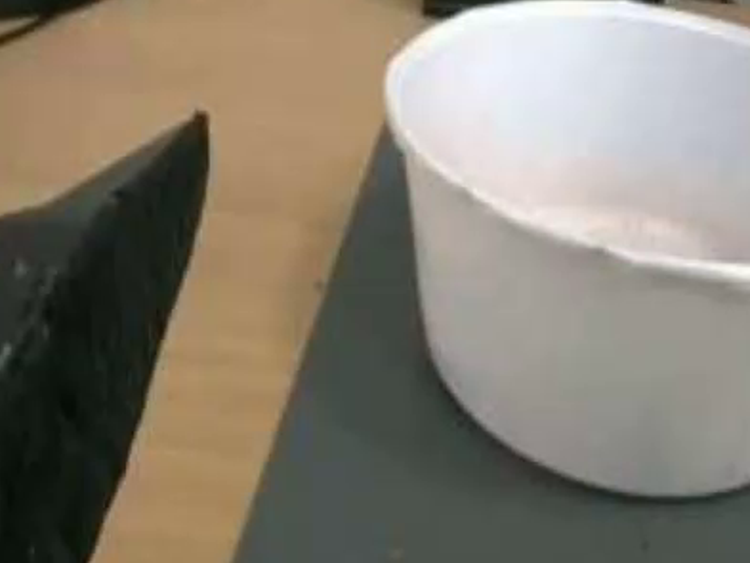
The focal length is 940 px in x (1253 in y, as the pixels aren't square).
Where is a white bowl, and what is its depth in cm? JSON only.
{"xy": [661, 203], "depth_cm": 51.0}
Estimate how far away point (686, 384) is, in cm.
33.0
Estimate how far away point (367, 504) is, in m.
0.355
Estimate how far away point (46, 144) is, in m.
0.558
